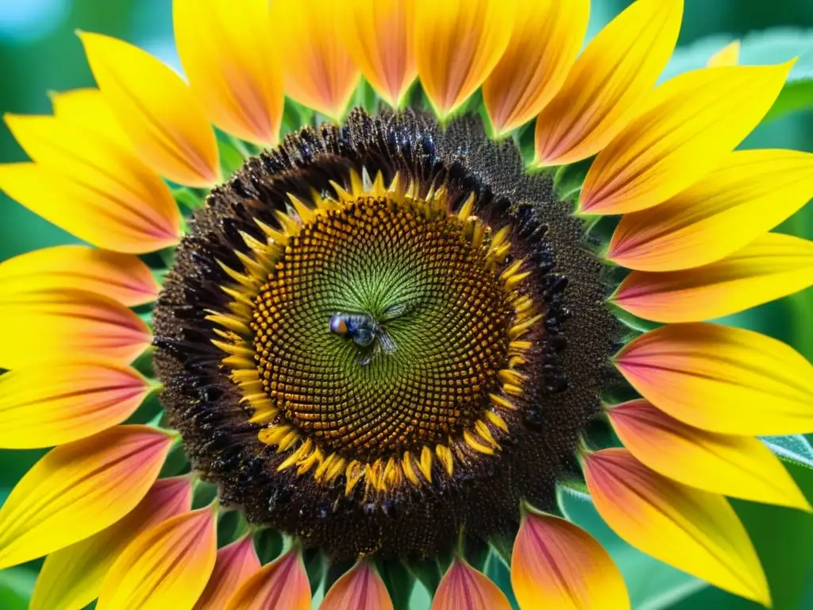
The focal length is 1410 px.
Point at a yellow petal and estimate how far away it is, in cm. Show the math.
Location: (680, 137)
Edge pixels: (581, 210), (791, 62)
Span in pixels = sqrt((791 - 581)^2 + (210 - 62)^2) = 257 px
Actual span ≈ 6.1 cm
Distance = focal length * actual span / span in pixels = 1410 * 6.1 / 257 = 33.5 cm
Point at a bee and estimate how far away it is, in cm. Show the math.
Location: (367, 331)
Edge pixels: (330, 330), (388, 333)
Span in pixels = sqrt((388 - 330)^2 + (333 - 330)^2) = 58 px
Actual span ≈ 1.4 cm
Distance = focal length * actual span / span in pixels = 1410 * 1.4 / 58 = 34.0 cm
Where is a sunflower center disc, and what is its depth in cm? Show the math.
Location: (398, 324)
Edge pixels: (293, 424), (466, 238)
Span in pixels = sqrt((466 - 293)^2 + (424 - 238)^2) = 254 px
Actual span ≈ 6.2 cm
Distance = focal length * actual span / span in pixels = 1410 * 6.2 / 254 = 34.4 cm
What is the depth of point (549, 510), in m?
0.352
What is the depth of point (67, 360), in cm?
37.1
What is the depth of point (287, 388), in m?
0.353
